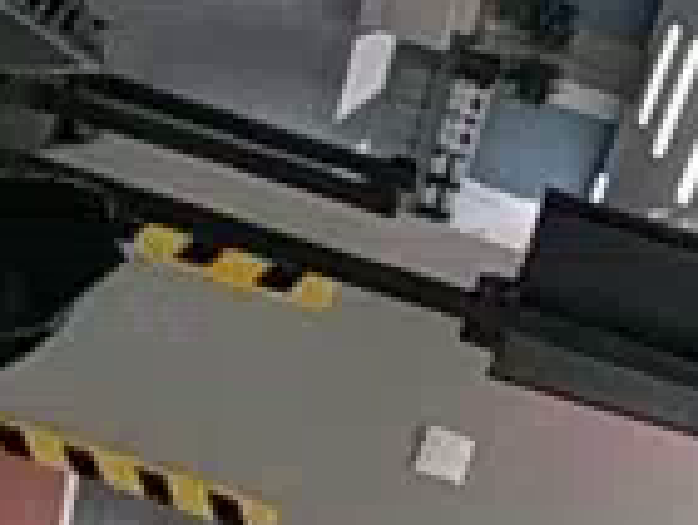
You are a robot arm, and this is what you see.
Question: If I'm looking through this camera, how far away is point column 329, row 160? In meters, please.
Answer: ~2.59 metres

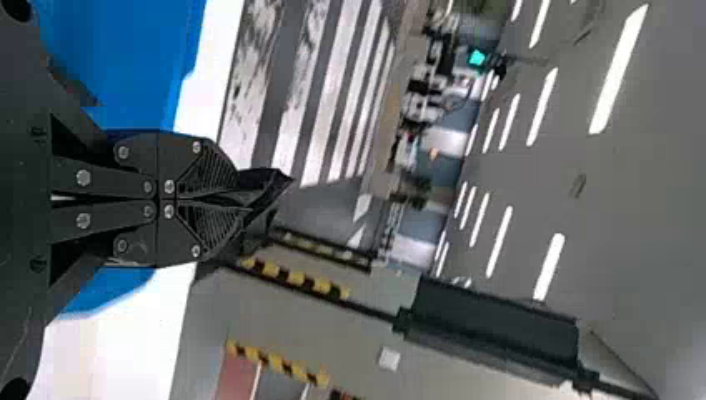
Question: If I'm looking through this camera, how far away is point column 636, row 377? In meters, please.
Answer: ~2.25 metres

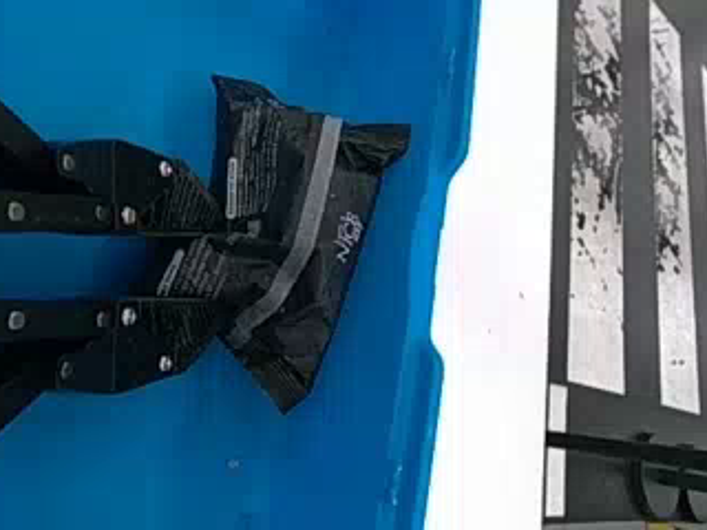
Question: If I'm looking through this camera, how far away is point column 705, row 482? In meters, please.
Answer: ~1.68 metres

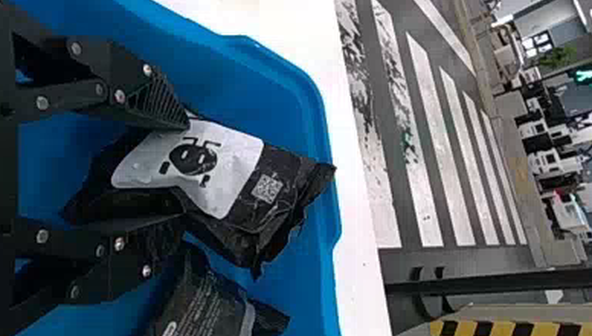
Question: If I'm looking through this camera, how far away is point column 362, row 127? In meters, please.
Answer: ~2.11 metres

